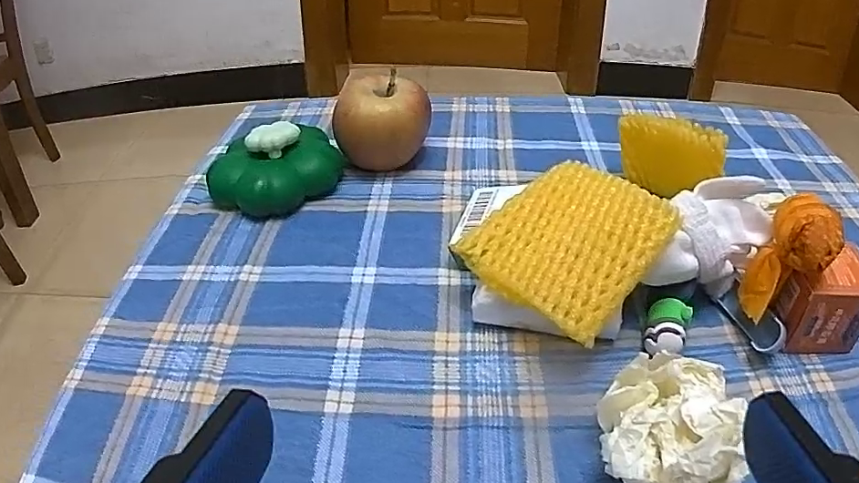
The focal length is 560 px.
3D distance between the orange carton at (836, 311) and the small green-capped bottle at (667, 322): 0.090 meters
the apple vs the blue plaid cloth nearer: the blue plaid cloth
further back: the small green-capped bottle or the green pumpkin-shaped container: the green pumpkin-shaped container
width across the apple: 0.067 meters
